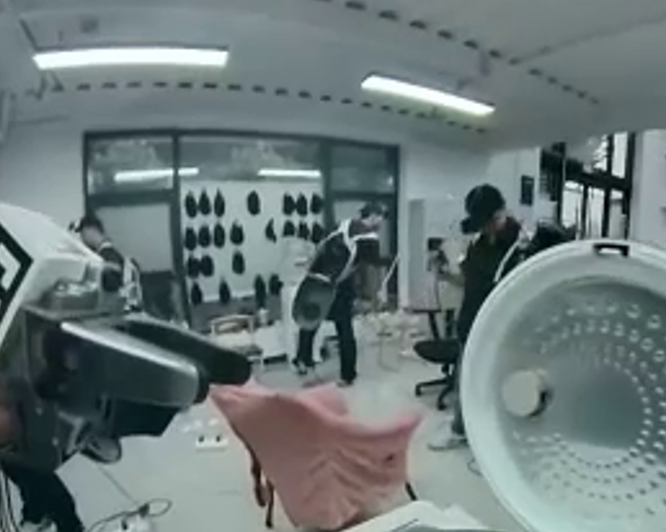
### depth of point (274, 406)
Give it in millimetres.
~1192 millimetres

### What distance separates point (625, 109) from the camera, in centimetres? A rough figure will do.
~323 centimetres

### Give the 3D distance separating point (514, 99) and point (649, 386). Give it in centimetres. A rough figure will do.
~428 centimetres

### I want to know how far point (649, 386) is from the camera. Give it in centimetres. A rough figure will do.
~20 centimetres

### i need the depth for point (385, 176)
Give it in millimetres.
~4998 millimetres

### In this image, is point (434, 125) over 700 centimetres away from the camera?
no

